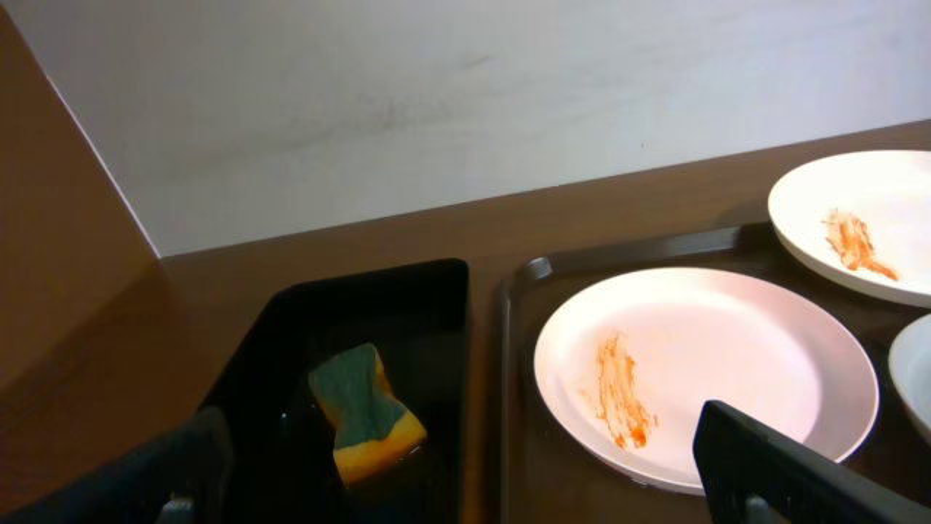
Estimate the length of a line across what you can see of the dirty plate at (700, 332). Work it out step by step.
Real size: about 18.0 cm
Edges: (551, 410), (852, 338)
Size in pixels = sqrt((852 - 551)^2 + (410 - 338)^2) = 309 px
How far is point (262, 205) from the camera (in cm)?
65.4
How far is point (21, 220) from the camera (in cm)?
53.7
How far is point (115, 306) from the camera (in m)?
0.596
